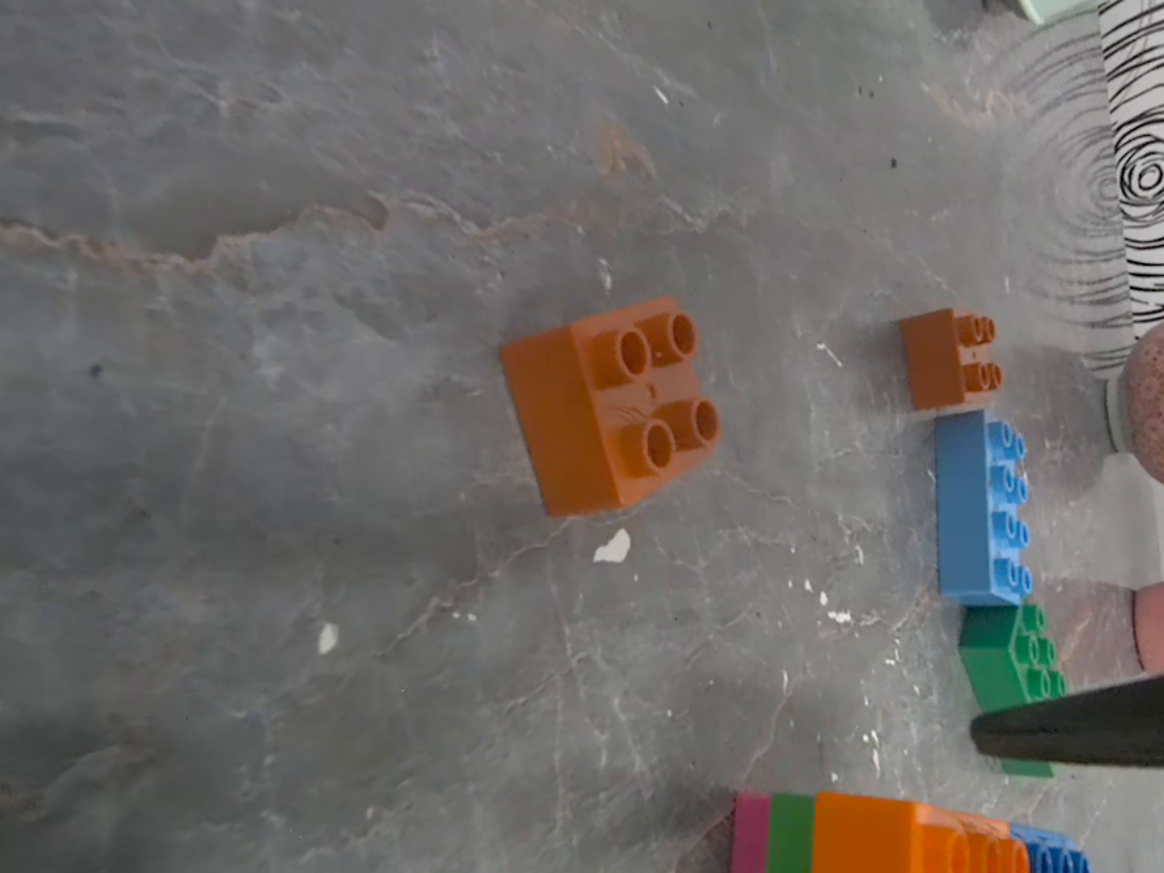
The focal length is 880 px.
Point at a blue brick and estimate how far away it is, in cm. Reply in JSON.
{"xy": [982, 541], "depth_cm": 30.9}
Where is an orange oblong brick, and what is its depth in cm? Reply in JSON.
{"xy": [616, 416], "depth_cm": 15.5}
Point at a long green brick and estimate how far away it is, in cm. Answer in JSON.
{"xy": [790, 809], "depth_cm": 16.9}
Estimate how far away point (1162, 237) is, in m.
0.75
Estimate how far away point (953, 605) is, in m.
0.33
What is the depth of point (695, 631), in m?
0.20
